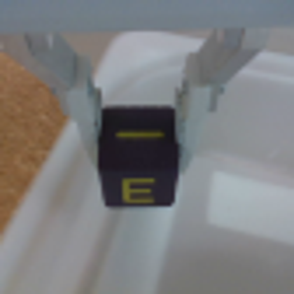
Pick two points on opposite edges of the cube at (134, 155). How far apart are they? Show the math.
Actual span ≈ 3.6 cm
Endpoints: (99, 155), (176, 155)
Span in pixels = 176 − 99 = 77 px
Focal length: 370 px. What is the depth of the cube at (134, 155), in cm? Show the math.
Distance = focal length × actual span ÷ span in pixels = 370 × 3.6 ÷ 77 = 17.3 cm
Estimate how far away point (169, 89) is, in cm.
26.9
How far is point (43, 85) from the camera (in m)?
0.370
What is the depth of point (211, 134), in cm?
30.7
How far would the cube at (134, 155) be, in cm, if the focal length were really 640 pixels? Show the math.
Distance = focal length × actual span ÷ span in pixels = 640 × 3.6 ÷ 77 = 29.9 cm
